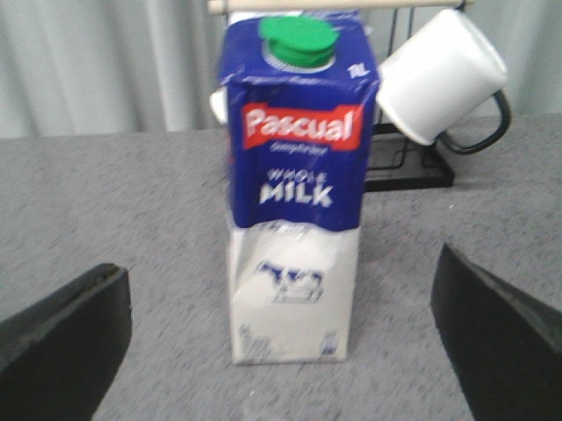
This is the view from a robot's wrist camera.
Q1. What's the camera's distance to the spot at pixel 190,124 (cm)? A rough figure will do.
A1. 58 centimeters from the camera.

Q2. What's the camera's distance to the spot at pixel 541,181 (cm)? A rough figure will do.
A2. 46 centimeters from the camera.

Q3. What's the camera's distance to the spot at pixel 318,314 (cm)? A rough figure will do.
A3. 26 centimeters from the camera.

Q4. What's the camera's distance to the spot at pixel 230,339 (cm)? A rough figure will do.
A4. 30 centimeters from the camera.

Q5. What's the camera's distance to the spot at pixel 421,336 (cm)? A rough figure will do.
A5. 30 centimeters from the camera.

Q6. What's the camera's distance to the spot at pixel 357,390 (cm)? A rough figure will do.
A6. 27 centimeters from the camera.

